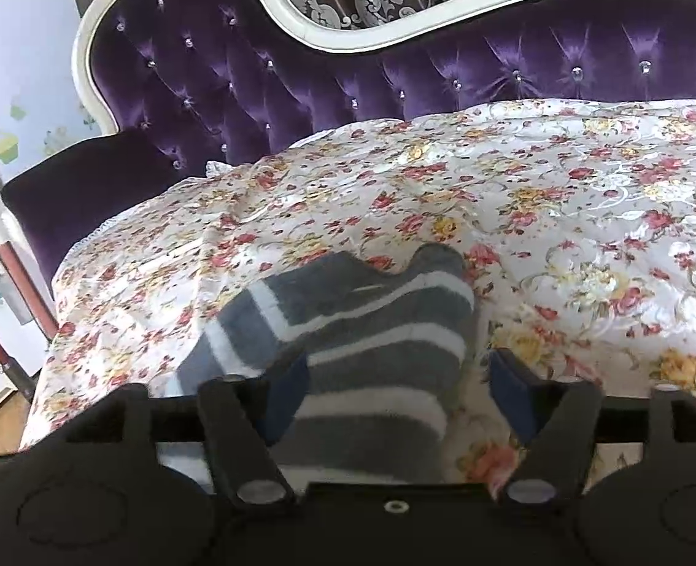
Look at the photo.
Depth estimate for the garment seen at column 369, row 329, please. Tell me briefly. About 0.223 m from the camera.
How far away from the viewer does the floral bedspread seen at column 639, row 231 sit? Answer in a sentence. Its depth is about 0.266 m.
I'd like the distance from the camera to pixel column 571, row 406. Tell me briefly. Estimated at 0.078 m.
